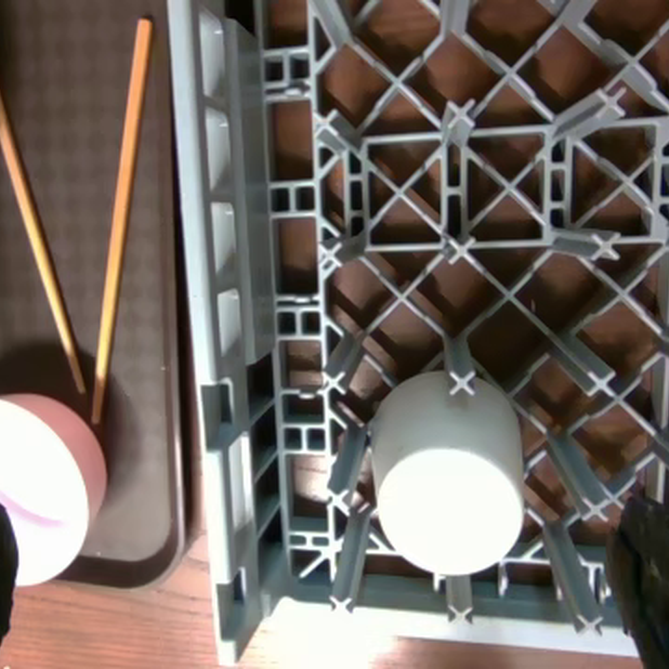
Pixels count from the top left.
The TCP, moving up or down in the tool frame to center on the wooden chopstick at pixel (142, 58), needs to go 71 mm up.
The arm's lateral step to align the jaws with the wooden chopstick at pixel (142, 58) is 92 mm left.
